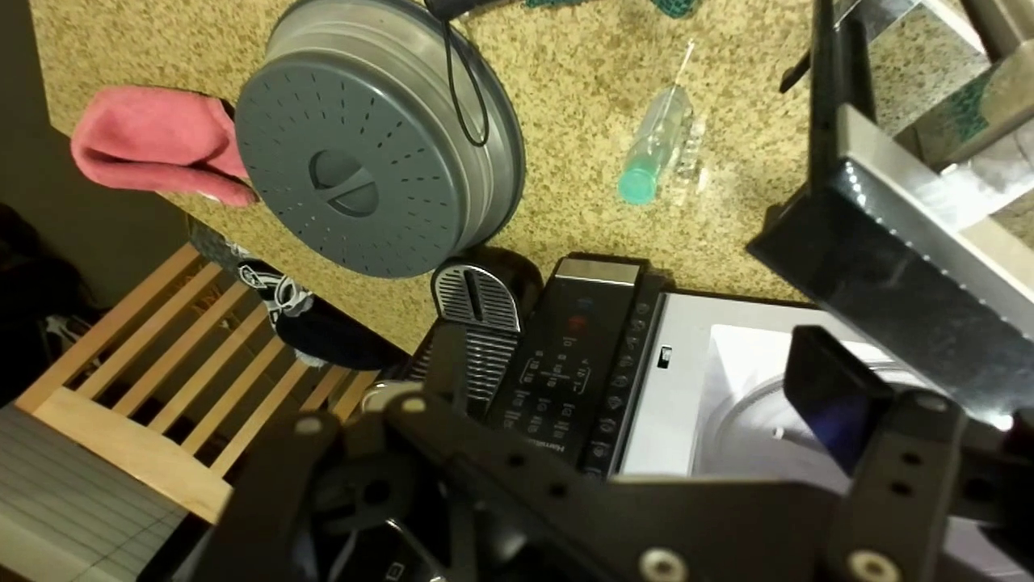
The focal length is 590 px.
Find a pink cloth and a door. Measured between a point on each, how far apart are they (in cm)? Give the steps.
Pink cloth: at (162, 138), depth ~ 60.3 cm
Door: at (912, 267), depth ~ 14.2 cm
Offset across the image ~ 48.2 cm
Depth offset = 60.3 - 14.2 = 46.1 cm
Straight-line distance = sqrt(offset across the image**2 + depth offset**2) = sqrt(48.2**2 + 46.1**2) = 66.7 cm
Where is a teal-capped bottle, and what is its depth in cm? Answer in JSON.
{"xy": [649, 154], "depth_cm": 36.8}
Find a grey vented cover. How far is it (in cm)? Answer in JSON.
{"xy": [380, 154], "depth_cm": 46.0}
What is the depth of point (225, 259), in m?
1.13
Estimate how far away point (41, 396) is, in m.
0.98
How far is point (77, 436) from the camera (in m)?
0.97
